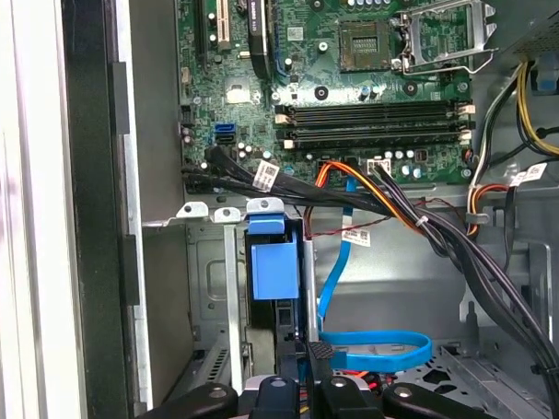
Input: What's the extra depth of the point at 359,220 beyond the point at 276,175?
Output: 4.9 cm
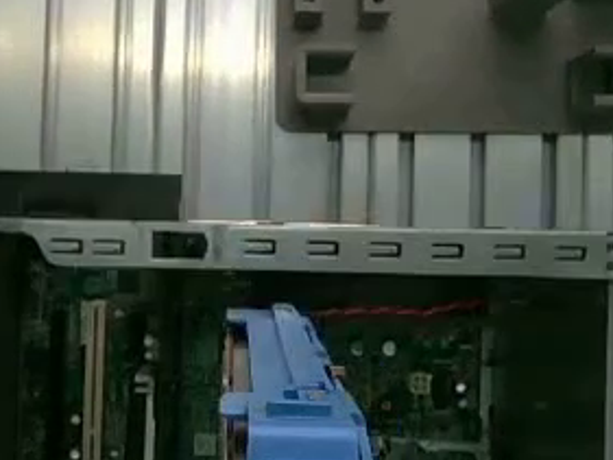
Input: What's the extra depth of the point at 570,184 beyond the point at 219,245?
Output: 18.7 cm
